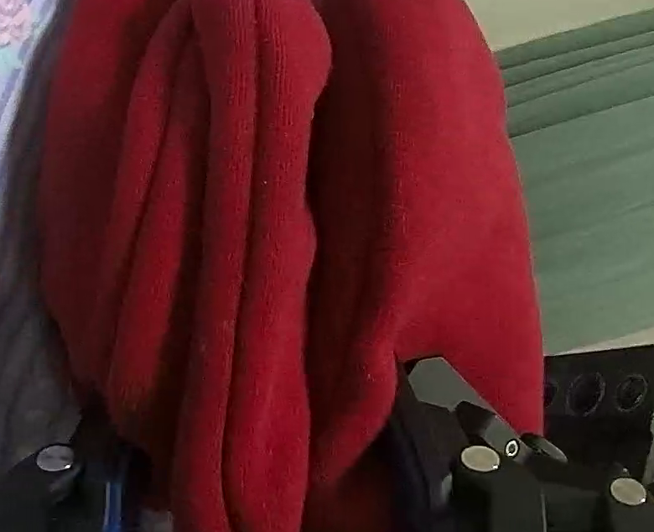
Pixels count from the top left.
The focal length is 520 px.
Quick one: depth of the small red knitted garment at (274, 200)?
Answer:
8.2 cm
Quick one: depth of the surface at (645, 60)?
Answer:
189.8 cm
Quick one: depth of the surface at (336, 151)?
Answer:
9.7 cm
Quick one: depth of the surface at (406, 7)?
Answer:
10.3 cm
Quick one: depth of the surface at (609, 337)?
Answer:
154.2 cm
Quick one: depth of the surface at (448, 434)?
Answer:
8.6 cm
